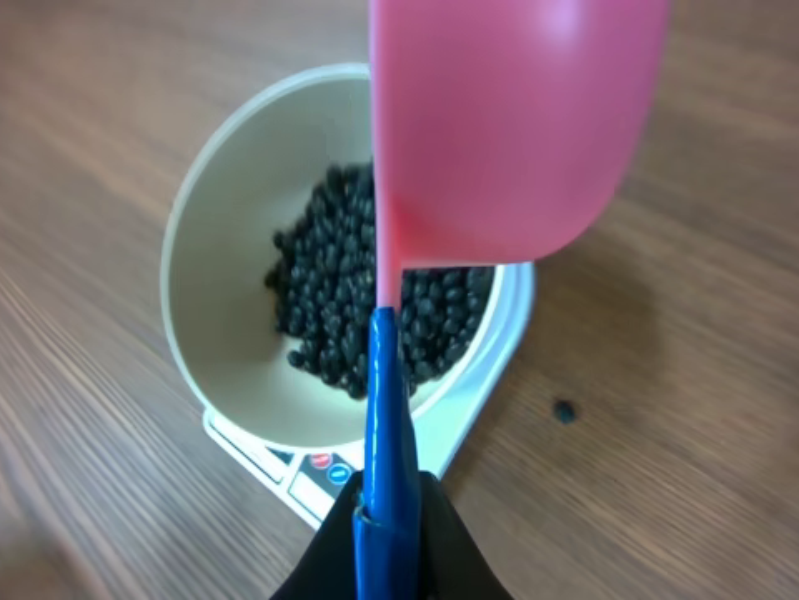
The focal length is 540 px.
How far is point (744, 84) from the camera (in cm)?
27.0
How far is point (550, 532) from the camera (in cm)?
27.4
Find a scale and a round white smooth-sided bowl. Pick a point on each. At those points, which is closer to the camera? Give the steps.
Scale: at (307, 477), depth ≈ 31.3 cm
Round white smooth-sided bowl: at (298, 130), depth ≈ 27.5 cm
Comparison: 27.5 < 31.3
Closer to the camera: round white smooth-sided bowl
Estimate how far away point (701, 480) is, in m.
0.25
